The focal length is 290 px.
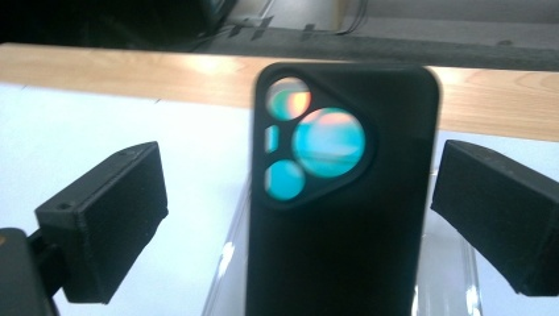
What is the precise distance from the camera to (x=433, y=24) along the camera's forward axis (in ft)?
4.736

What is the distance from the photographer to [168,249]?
0.684ft

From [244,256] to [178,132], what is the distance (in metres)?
0.140

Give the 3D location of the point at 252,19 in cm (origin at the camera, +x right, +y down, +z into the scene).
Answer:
(-16.0, -83.8, 172.3)

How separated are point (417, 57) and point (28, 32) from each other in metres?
1.698

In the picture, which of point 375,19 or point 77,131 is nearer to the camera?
point 77,131

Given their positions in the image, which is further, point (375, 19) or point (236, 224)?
point (375, 19)

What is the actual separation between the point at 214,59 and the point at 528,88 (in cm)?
33.7

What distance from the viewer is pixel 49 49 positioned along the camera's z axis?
450 mm

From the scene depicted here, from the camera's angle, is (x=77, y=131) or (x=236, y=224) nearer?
(x=236, y=224)

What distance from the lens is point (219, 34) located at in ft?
5.505

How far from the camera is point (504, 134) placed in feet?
0.799

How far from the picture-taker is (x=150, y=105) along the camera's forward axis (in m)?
0.302

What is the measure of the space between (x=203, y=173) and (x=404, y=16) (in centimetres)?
165.7

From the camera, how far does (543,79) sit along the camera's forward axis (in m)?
0.269

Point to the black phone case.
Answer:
(343, 198)

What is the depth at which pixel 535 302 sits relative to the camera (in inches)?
6.10

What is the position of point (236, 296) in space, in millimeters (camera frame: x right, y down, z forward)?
(-27, 89, 182)
